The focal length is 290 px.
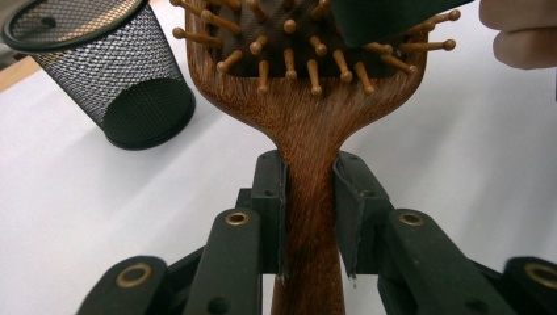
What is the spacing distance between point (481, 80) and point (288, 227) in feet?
0.767

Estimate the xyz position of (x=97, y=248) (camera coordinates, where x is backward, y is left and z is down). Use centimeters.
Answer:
(-18.8, 12.0, 6.1)

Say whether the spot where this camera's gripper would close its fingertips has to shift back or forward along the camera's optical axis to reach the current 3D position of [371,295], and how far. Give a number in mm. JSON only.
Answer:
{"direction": "forward", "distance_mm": 37}

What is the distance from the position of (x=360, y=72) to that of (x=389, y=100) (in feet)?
0.043

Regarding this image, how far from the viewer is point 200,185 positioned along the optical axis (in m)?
0.207

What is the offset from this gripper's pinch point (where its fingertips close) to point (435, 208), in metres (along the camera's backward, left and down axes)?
(-0.062, -0.087, 0.024)

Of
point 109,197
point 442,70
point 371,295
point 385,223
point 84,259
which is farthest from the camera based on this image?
point 442,70

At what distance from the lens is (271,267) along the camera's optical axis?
2.91 inches

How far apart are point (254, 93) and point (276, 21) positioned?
2.2 centimetres

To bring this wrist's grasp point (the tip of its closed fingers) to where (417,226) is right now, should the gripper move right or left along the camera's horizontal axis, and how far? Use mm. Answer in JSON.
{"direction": "right", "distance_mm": 22}

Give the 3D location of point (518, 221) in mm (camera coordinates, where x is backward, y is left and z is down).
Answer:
(-166, -140, 37)

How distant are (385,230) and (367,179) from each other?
1.6cm

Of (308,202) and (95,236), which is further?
(95,236)

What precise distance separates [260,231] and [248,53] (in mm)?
51

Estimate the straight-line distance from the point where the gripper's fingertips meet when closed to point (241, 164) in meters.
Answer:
0.107

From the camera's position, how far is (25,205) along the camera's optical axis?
21.4cm

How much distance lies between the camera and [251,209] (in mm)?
73

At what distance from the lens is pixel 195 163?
0.719 feet

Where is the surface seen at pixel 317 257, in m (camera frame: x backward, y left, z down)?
(-0.083, -0.011, 0.029)

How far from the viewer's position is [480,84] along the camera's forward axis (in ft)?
0.752

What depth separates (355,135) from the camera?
8.49 inches

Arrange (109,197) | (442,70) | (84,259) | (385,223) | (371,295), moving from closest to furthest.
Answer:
(385,223) < (371,295) < (84,259) < (109,197) < (442,70)

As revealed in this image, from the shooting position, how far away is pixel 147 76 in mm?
194

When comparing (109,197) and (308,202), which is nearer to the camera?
(308,202)

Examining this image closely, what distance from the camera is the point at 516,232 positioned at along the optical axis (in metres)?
0.162

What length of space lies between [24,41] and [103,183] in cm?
10.4

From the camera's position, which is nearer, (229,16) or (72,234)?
(229,16)
